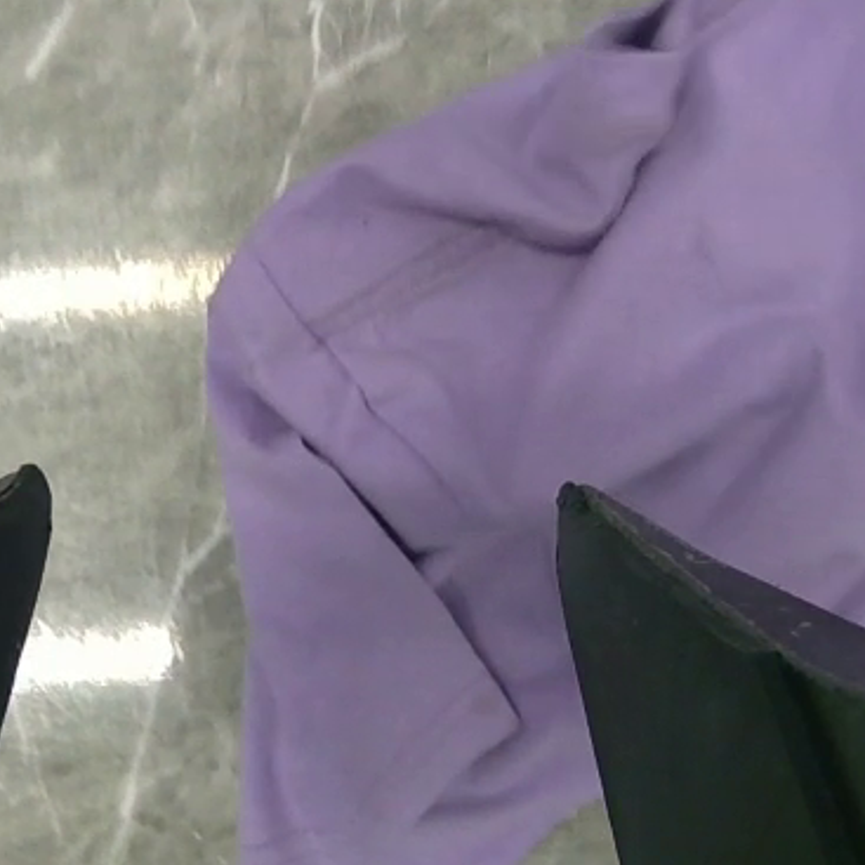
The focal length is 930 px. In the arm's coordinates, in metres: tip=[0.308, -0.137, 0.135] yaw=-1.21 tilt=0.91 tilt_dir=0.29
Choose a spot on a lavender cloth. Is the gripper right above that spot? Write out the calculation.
Lavender cloth: at (741, 267)
Going straight down, the gripper lands at: (286, 466)
Offset right in the picture ≈ 0.119 m
Offset up in the picture ≈ 0.054 m
Picture right, in the arm's axes = (cos(yaw), sin(yaw)) = (cos(-1.21), sin(-1.21)) = (0.353, -0.936)
Picture up, in the arm's axes = (-sin(yaw), cos(yaw)) = (0.936, 0.353)
Move = offset right × picture right + offset up × picture up = 0.119 × (0.353, -0.936) + 0.054 × (0.936, 0.353) = (0.093, -0.092) m
Target = tip + move = (0.308, -0.137) + (0.093, -0.092) = (0.401, -0.229) m
Distance to move = √(0.093² + (-0.092)²) = 0.131 m
Lined up (within 0.02 m)? 0.131 ≥ 0.02, so no
